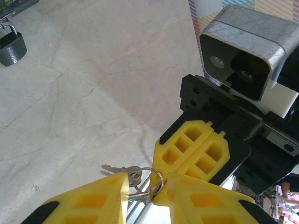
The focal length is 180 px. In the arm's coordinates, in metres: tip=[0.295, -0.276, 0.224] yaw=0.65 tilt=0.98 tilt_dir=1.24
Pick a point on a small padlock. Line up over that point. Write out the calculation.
Small padlock: pixel (11, 48)
Going straight down, the gripper lands at: (16, 145)
Error right in the image ≈ -0.014 m
Error up in the image ≈ 0.109 m
Image right, in the arm's axes = (cos(yaw), sin(yaw)) = (cos(0.65), sin(0.65)) = (0.796, 0.605)
Image up, in the arm's axes = (-sin(yaw), cos(yaw)) = (-0.605, 0.796)
Move = error right * image right + error up * image up = -0.014 * (0.796, 0.605) + 0.109 * (-0.605, 0.796) = (-0.077, 0.078) m
Target = tip + move = (0.295, -0.276) + (-0.077, 0.078) = (0.218, -0.198) m
Length of the move = sqrt((-0.077)^2 + 0.078^2) = 0.110 m
Lined up to begin with (within 0.02 m)? 0.110 >= 0.02, so no
